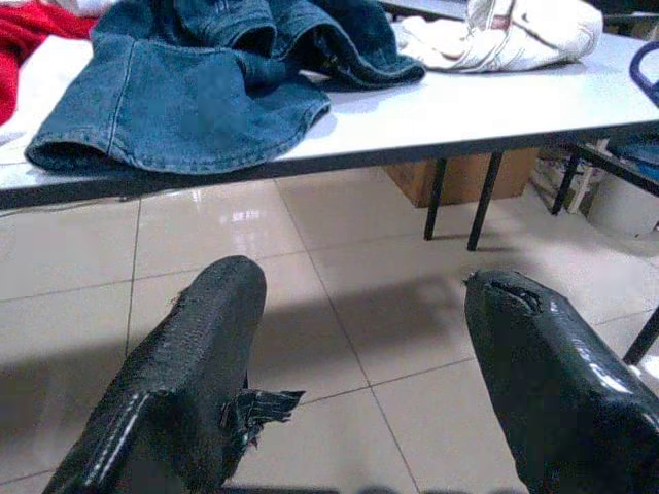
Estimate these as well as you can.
the spot at pixel (128, 56) depth value (cm)	31.2
lens-to-spot at pixel (518, 345) distance (cm)	7.7
depth of the spot at pixel (325, 458) (cm)	85.4
deeper of the spot at pixel (226, 266) and the spot at pixel (361, 473)	spot at pixel (361, 473)
range to the spot at pixel (528, 58) (cm)	58.0
the spot at pixel (523, 67) depth from viewpoint (cm)	58.7
